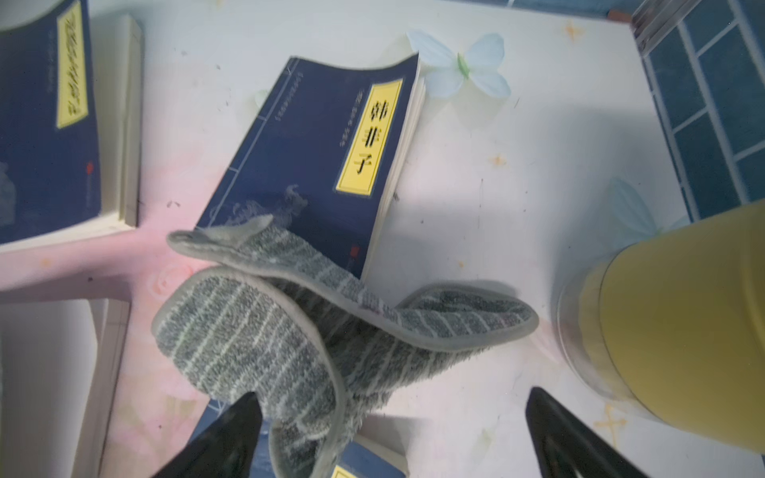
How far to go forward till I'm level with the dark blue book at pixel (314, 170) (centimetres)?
15.4cm
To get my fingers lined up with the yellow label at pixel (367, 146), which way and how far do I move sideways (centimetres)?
1.7cm to the left
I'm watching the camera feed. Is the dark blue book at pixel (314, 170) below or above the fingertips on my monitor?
above
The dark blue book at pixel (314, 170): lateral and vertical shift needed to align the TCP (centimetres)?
6.0cm to the left and 4.0cm up
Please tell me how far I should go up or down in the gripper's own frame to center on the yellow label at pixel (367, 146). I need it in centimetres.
5.6cm up
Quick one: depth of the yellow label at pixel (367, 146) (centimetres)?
21.3cm
